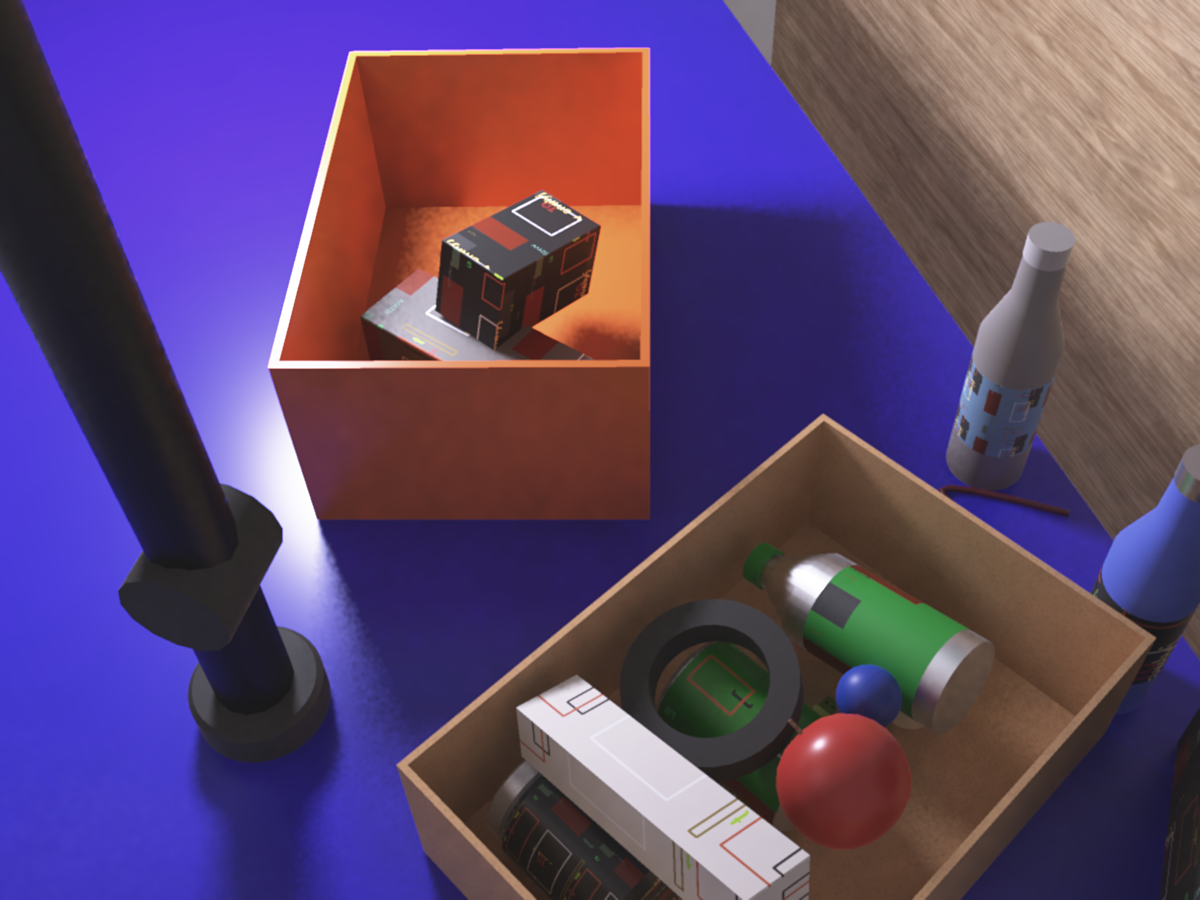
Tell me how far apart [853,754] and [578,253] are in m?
0.490

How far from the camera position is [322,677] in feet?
2.949

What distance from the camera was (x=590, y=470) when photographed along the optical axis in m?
0.973

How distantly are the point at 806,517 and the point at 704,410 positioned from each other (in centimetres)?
14.2

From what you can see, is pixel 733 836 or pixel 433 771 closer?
pixel 733 836

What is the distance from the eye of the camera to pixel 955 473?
1033 mm

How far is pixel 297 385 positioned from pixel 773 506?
0.345 meters

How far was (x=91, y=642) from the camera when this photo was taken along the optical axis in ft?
3.150

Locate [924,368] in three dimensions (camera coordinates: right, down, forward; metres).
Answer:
(0.274, -0.069, 1.111)

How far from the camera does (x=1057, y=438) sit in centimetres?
169.9

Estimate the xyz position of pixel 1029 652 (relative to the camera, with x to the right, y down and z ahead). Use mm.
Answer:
(291, 137, 892)

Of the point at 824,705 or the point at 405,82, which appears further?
the point at 405,82

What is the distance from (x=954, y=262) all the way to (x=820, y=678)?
1075 mm

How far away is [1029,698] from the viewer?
2.965 ft

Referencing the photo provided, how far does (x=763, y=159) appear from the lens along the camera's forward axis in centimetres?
130.1

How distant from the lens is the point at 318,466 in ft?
3.207

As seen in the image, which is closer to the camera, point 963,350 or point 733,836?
point 733,836

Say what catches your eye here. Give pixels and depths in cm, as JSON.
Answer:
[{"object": "ball", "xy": [869, 694], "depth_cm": 79.0}, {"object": "bottle", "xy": [875, 631], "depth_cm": 82.7}]
